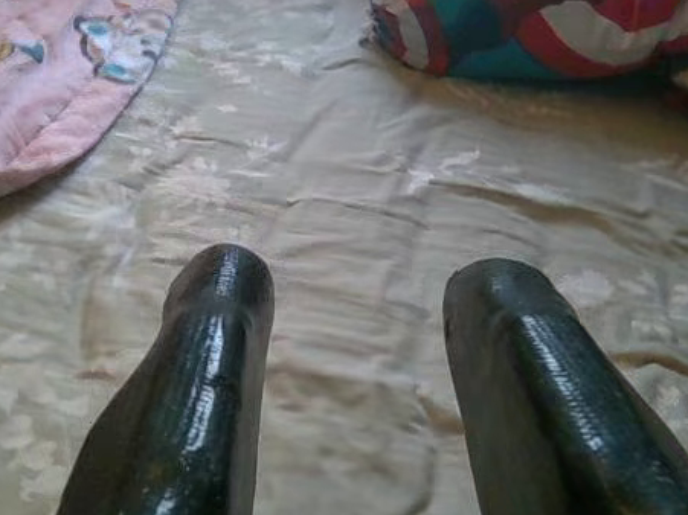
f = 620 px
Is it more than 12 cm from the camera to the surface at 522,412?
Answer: no
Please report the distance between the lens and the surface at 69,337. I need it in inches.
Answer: Maybe 18.5 in.
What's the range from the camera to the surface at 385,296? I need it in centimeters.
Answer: 58.3 cm.
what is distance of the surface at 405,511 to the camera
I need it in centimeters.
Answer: Depth: 42.8 cm.
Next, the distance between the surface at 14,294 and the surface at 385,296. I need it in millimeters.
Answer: About 321 mm, straight-line.
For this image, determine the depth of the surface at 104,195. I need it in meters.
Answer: I'd estimate 0.597 m.
